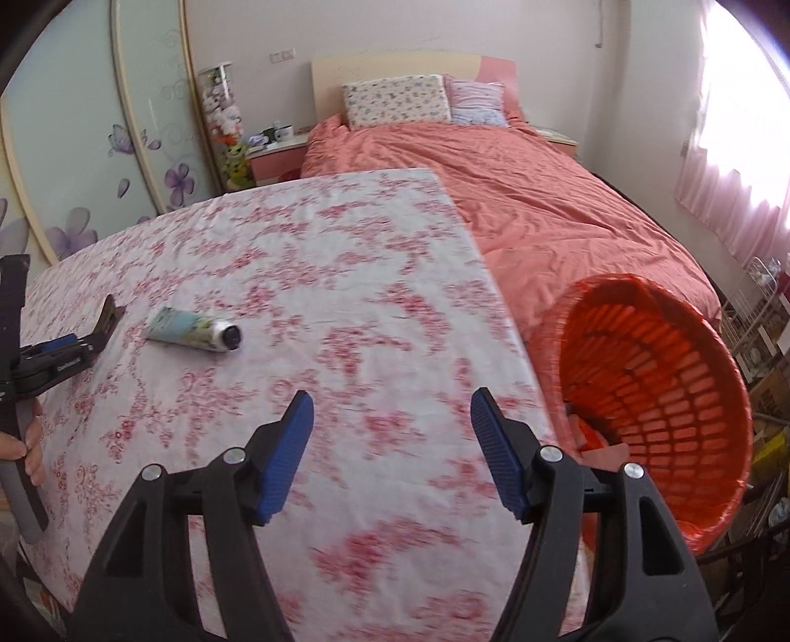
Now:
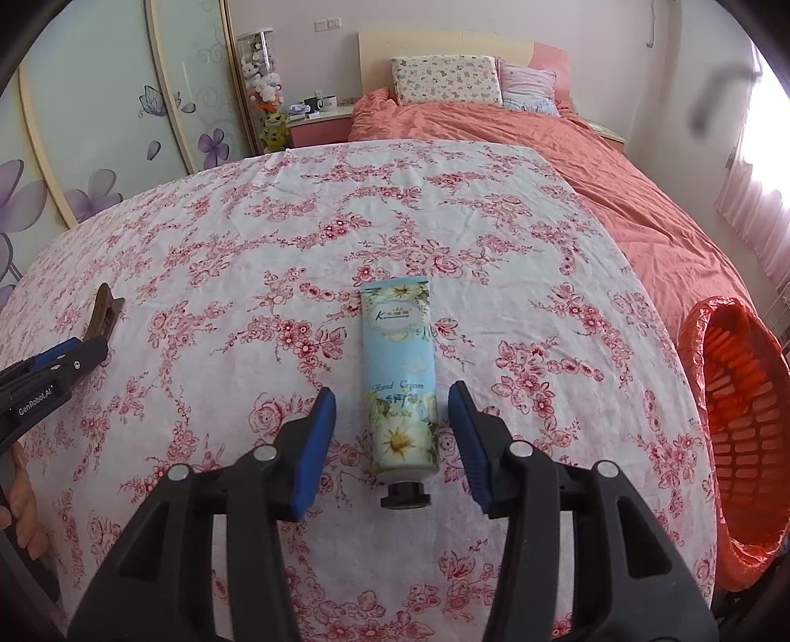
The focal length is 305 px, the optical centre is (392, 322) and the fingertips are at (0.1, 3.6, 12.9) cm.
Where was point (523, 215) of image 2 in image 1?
[385, 231]
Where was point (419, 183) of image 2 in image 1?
[311, 217]
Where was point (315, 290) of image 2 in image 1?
[223, 304]
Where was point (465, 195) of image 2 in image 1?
[343, 222]
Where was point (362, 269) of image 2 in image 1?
[252, 288]
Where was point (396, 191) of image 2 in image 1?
[292, 226]
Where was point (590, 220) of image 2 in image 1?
[452, 226]
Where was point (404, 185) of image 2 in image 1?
[299, 221]
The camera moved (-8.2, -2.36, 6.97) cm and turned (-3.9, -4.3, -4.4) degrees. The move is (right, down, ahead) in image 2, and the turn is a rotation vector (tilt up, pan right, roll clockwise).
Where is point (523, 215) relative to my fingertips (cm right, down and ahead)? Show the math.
In image 1: (385, 231)
Lens distortion: too large to triangulate
Depth by eye ≈ 21.5 cm
Right of the camera ≈ 10.3 cm
Down from the camera ≈ -8.5 cm
From the fingertips = (right, down, depth) - fingertips = (10.3, -8.5, 21.5) - (0.1, 3.6, 12.9) = (10.2, -12.1, 8.6) cm
Would the fingertips close on that exact spot? no
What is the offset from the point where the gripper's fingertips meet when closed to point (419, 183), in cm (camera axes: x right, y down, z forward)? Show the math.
In image 1: (311, 217)
Lens distortion: too large to triangulate
Depth by eye ≈ 24.9 cm
Right of the camera ≈ 2.4 cm
Down from the camera ≈ -12.3 cm
From the fingertips = (right, down, depth) - fingertips = (2.4, -12.3, 24.9) - (0.1, 3.6, 12.9) = (2.3, -15.9, 12.0) cm
Would the fingertips close on that exact spot? no
